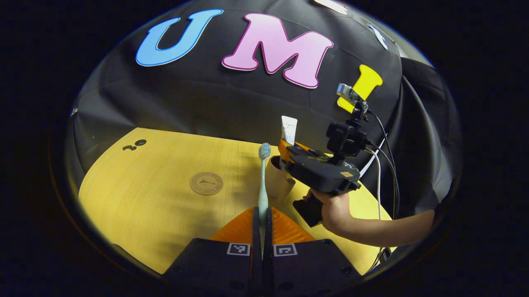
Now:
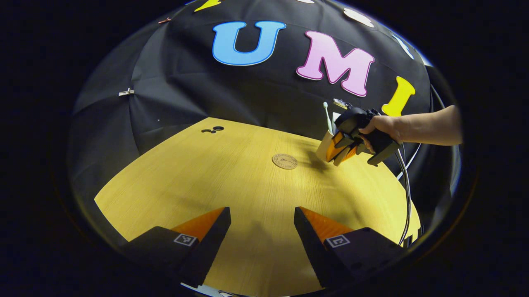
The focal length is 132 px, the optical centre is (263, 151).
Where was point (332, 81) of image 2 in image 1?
[271, 70]
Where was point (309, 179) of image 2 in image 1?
[235, 208]
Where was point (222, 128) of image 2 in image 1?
[145, 141]
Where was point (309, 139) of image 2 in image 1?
[247, 144]
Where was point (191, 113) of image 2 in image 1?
[121, 125]
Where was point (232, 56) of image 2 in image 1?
[152, 56]
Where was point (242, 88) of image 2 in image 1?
[163, 91]
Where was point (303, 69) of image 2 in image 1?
[231, 59]
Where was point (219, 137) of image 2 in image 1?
[138, 155]
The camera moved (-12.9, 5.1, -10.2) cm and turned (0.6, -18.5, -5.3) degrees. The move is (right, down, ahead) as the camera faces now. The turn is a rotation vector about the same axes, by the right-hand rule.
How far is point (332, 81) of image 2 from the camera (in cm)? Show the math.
Same point in image 1: (271, 70)
Lens distortion: too large to triangulate
Depth: about 45.1 cm
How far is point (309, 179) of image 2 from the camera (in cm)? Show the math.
Same point in image 1: (235, 208)
Lens distortion: too large to triangulate
Depth: about 37.9 cm
